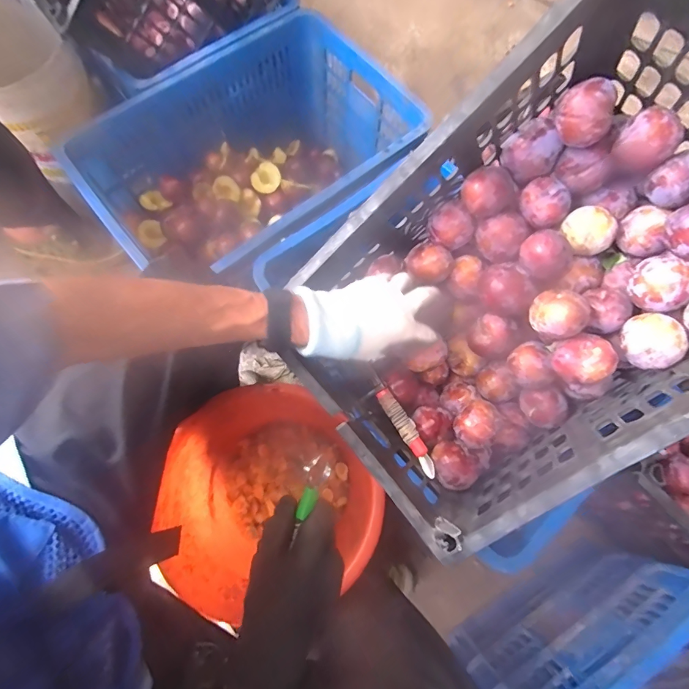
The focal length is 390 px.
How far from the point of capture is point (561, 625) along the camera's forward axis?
22.89 inches

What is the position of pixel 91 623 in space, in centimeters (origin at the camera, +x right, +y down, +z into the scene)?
(-21.6, 23.8, 33.1)

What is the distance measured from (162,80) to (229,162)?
177mm

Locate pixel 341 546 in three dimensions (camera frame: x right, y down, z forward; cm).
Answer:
(-0.5, 28.4, 54.6)

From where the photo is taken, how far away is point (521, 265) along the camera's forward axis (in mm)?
457

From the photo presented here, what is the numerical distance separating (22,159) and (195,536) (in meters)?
0.679

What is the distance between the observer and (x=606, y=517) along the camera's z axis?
2.235 ft

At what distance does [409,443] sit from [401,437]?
0.013 meters

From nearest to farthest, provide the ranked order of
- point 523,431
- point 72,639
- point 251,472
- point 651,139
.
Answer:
point 72,639
point 651,139
point 523,431
point 251,472

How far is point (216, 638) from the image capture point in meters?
0.368

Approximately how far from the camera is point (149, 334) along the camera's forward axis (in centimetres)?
32.1

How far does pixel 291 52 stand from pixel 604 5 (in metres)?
0.629

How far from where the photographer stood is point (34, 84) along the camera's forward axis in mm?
753

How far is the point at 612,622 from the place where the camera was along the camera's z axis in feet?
1.758

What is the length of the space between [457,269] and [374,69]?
457 millimetres

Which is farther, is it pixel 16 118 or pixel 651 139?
pixel 16 118

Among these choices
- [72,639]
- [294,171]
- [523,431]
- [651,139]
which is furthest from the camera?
[294,171]

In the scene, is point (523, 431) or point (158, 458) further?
point (523, 431)

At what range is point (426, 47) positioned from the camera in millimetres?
1208

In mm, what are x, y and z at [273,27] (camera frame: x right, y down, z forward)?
(-135, -606, 740)

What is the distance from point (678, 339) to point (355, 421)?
346mm

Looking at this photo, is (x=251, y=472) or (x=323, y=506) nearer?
(x=323, y=506)

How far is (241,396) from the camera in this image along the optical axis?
56.7cm
